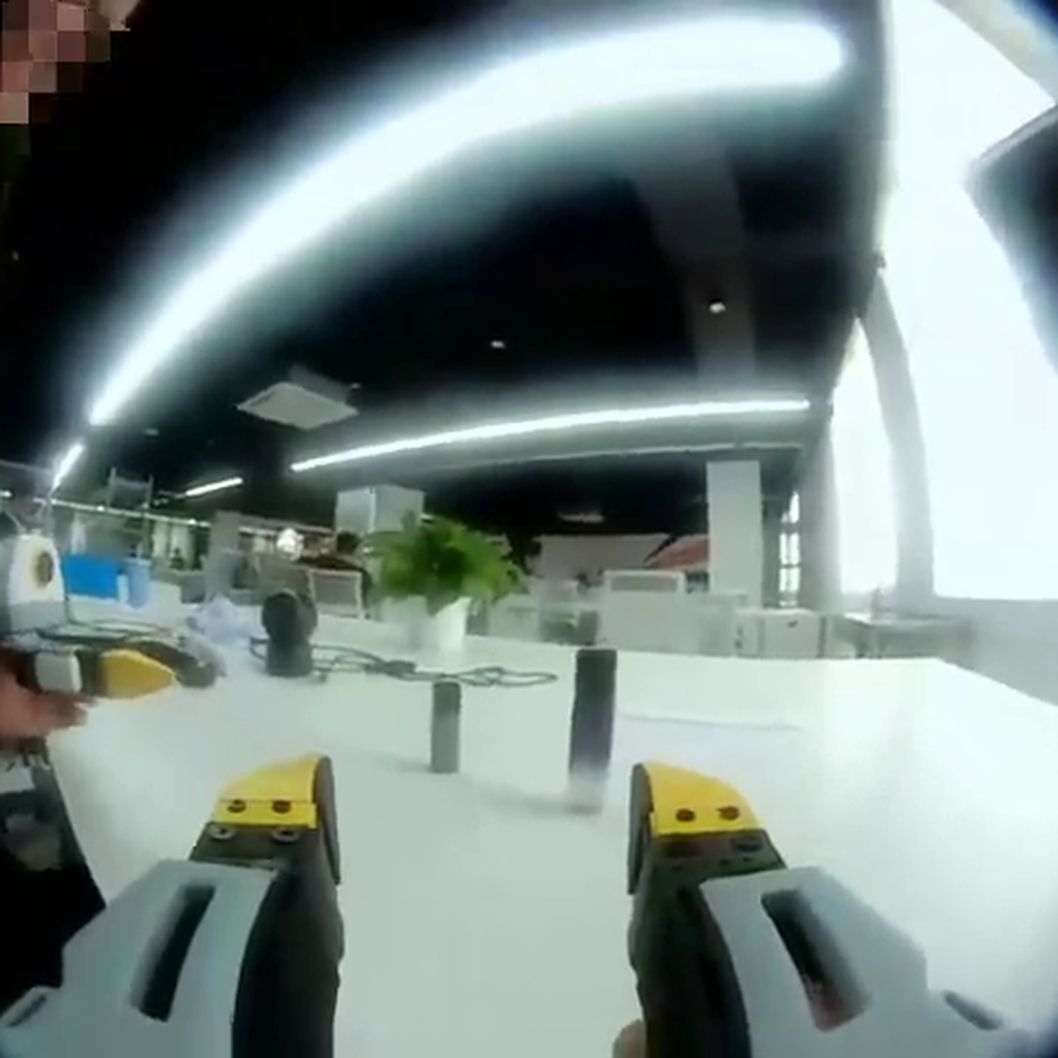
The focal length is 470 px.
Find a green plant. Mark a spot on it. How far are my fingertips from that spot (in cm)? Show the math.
Where the fingertips would meet: at (539, 732), depth: about 12.8 cm
Green plant: at (437, 560), depth: about 102.4 cm
Ahead = object depth - fingertip depth = 102.4 - 12.8 = 89.6 cm
Right of the fingertips: about -15.0 cm
Down from the fingertips: about -1.2 cm
Straight-line distance = sqrt(ahead^2 + right^2 + down^2) = sqrt(89.6^2 + (-15.0)^2 + (-1.2)^2) = 90.9 cm
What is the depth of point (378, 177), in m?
1.659
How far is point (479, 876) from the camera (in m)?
0.217
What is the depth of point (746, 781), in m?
0.334
